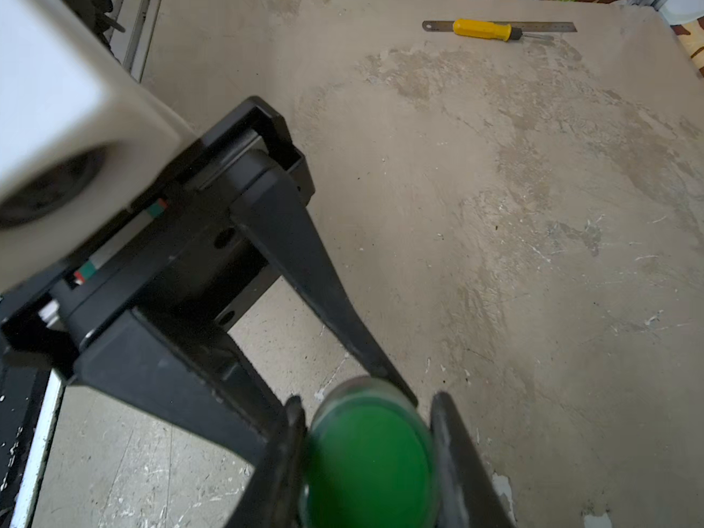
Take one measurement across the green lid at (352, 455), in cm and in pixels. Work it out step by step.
Real size ≈ 2.7 cm
Endpoints: (307, 455), (432, 455)
Size in the image = 432 - 307 = 125 px
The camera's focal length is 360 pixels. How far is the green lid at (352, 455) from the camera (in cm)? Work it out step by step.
Distance from the camera = focal length * real size / size in the image = 360 * 2.7 / 125 = 7.8 cm
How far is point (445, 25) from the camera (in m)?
0.48
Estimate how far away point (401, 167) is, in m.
0.38
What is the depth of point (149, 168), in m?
0.07
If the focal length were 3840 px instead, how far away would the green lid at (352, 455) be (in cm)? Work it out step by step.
Distance from the camera = focal length * real size / size in the image = 3840 * 2.7 / 125 = 82.9 cm
